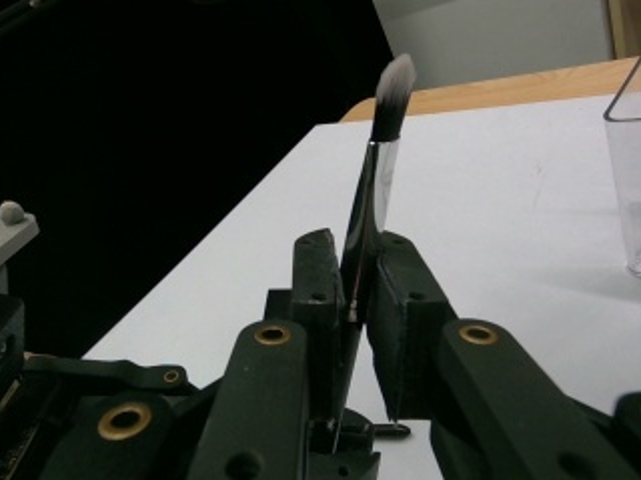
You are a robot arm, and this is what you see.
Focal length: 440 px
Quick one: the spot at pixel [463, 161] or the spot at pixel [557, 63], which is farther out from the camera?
The spot at pixel [557, 63]
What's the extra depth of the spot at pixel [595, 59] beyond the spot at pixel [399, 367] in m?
1.235 meters
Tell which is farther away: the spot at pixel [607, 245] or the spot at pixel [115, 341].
The spot at pixel [115, 341]
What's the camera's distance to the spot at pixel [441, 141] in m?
0.437 meters
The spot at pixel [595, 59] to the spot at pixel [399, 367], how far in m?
1.587 meters
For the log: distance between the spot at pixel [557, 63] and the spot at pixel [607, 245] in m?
1.384 meters
